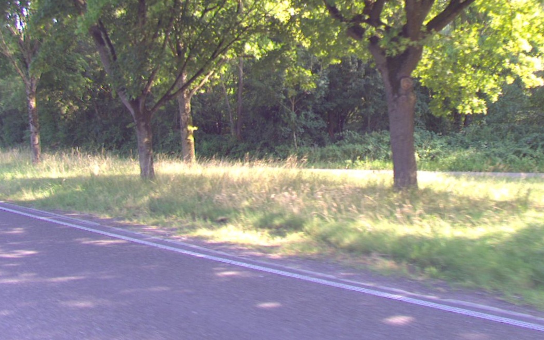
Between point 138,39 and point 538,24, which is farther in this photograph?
point 538,24

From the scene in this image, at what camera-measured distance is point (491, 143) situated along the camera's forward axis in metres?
26.7

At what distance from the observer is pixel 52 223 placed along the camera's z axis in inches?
388

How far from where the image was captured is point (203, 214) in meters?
10.3

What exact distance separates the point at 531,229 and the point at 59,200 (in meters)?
11.2

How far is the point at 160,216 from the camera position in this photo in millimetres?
10735

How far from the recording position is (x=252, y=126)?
37.1 metres

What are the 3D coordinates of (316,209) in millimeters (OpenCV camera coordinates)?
(899, 754, 10459)

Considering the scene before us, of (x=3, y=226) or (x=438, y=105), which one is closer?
(x=3, y=226)

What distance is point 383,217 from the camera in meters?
9.25

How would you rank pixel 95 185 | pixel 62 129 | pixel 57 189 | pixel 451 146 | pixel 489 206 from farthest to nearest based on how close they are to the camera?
pixel 62 129 > pixel 451 146 > pixel 57 189 > pixel 95 185 > pixel 489 206

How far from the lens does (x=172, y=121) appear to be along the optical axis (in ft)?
118

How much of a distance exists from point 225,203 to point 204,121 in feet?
86.1

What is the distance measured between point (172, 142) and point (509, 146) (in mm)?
21007

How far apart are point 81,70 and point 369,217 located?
96.9 feet

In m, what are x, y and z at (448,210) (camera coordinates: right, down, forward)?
(3.46, 0.77, 10.23)

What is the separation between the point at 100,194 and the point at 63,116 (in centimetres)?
3266

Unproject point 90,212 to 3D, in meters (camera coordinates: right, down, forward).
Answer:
(-4.04, 0.90, 11.77)

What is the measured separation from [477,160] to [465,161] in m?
0.89

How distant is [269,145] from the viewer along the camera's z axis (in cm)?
3134

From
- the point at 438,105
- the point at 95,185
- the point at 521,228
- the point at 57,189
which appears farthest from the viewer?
the point at 438,105

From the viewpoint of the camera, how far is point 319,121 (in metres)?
32.2
